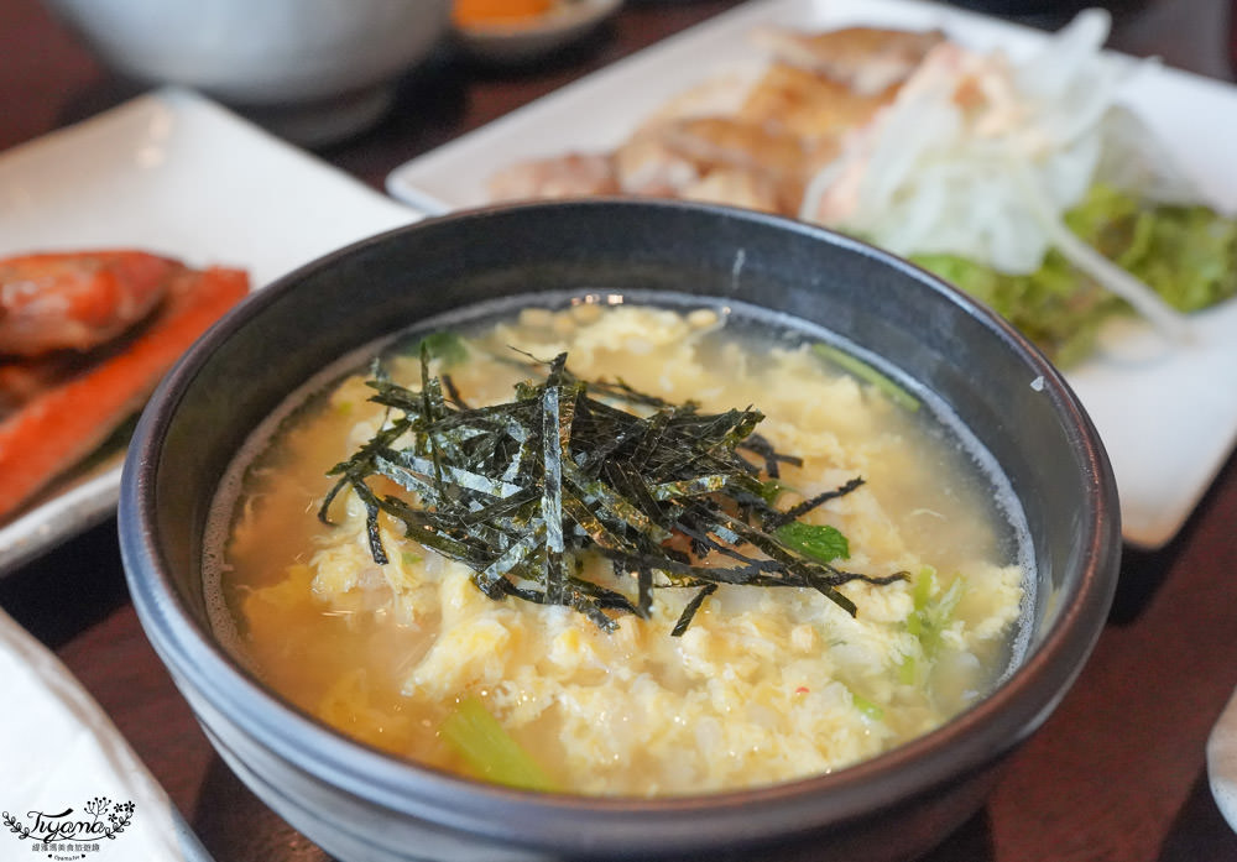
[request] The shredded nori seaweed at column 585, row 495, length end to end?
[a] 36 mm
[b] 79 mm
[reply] [b]
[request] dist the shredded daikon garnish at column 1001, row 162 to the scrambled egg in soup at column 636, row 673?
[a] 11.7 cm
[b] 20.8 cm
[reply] [b]
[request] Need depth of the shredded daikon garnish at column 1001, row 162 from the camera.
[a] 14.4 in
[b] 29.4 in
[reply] [a]
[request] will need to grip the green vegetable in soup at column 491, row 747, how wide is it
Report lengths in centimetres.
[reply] 0.6 cm
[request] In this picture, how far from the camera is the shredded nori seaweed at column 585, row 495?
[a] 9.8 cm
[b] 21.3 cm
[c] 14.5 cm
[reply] [b]
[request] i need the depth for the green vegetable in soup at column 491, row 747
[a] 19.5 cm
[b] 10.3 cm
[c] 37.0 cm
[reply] [a]
